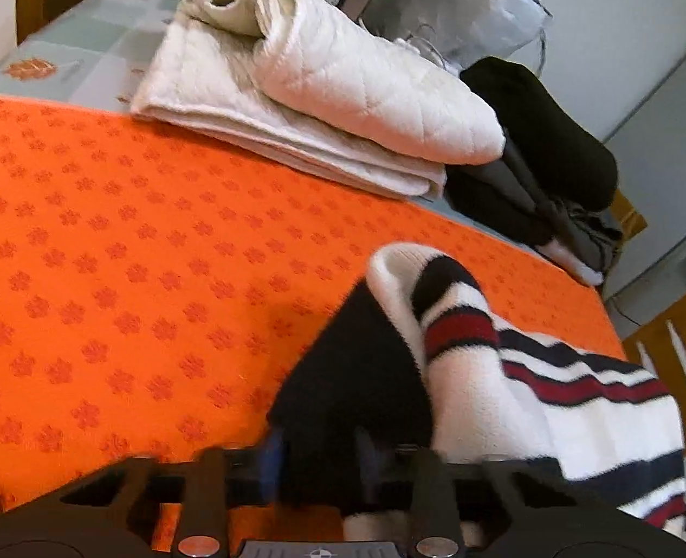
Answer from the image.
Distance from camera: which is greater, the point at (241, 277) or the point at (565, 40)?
the point at (565, 40)
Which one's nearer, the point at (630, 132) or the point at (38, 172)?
the point at (38, 172)
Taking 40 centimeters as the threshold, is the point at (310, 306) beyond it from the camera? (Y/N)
N
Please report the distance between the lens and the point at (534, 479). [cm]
about 7.5 centimeters
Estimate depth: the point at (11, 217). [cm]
about 15.3 centimeters
